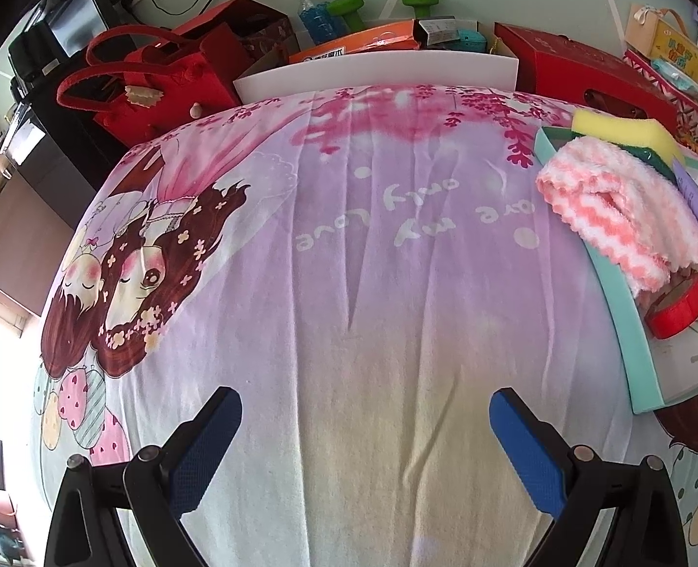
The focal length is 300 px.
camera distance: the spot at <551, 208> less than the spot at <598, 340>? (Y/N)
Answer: N
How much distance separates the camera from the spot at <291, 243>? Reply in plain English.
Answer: The depth is 20.2 cm.
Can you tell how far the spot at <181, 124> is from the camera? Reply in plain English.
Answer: Somewhere near 42.4 cm.
